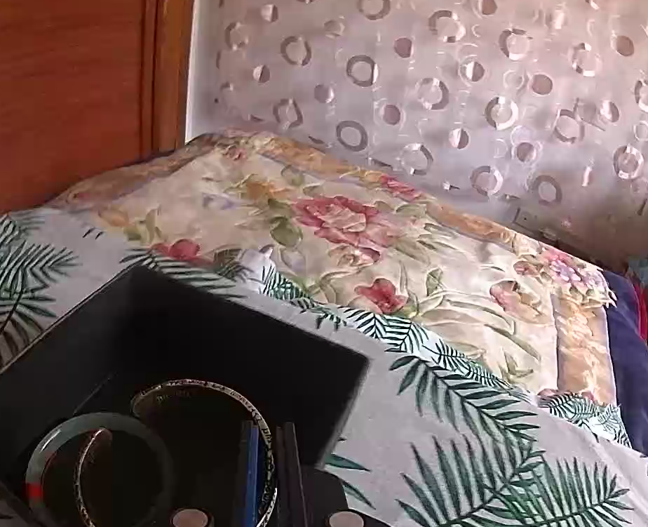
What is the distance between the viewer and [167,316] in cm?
20.4

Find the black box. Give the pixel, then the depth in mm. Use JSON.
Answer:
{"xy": [158, 320], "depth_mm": 206}

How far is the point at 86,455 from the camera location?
6.31 inches

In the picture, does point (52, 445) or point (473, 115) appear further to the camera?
point (473, 115)

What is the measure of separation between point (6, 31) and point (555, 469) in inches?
43.04

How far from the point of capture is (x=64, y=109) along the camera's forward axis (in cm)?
88.6

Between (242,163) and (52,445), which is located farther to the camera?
(242,163)

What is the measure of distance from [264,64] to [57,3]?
131.3 cm

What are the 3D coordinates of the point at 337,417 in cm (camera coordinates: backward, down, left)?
(-15.4, 5.7, -0.6)

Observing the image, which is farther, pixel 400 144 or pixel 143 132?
pixel 400 144

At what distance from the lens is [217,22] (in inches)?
74.88

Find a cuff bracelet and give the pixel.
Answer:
[200,394]

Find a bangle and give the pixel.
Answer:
(45, 453)

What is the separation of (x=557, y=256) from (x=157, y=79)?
1309 mm

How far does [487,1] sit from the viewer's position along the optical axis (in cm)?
149.1

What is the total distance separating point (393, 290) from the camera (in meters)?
0.84

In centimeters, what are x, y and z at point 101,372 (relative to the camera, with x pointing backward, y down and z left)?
(-19.3, 5.3, 11.3)

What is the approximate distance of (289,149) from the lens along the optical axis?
4.441ft

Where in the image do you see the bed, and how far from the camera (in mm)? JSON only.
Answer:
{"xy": [515, 488], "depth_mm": 196}

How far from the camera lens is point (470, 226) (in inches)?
47.41

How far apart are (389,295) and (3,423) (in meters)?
0.73
